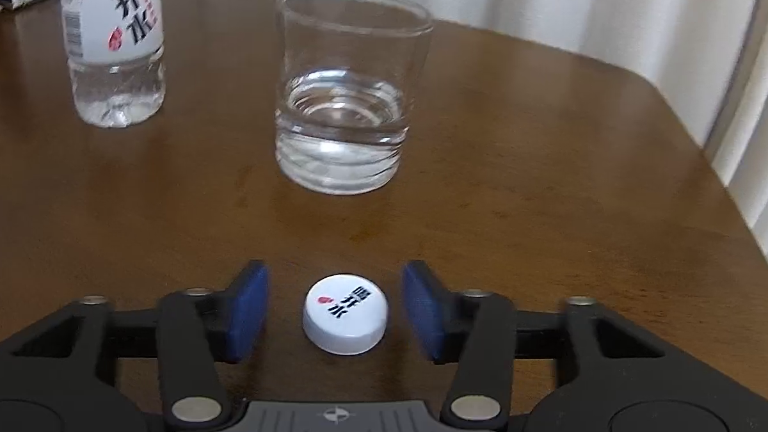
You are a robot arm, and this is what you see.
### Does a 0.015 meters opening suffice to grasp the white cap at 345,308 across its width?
no

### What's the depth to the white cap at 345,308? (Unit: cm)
The camera sees the white cap at 345,308 at a depth of 16.1 centimeters.

